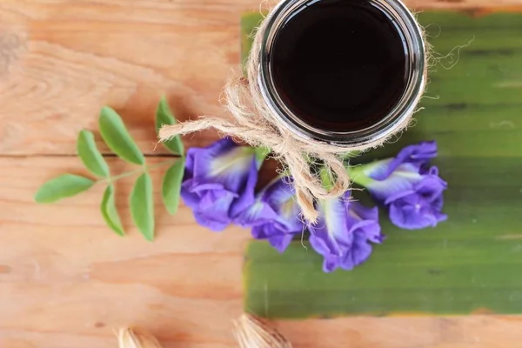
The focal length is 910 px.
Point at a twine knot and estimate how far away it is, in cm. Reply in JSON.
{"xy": [276, 137], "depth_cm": 35.9}
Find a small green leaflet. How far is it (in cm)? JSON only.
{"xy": [143, 206], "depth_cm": 42.6}
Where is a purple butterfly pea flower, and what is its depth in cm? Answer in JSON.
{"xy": [219, 182], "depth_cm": 41.0}
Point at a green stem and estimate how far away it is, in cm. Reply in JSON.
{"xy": [136, 171], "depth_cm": 43.2}
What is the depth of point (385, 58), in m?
0.366
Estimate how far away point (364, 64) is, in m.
0.366
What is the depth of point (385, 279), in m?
0.430
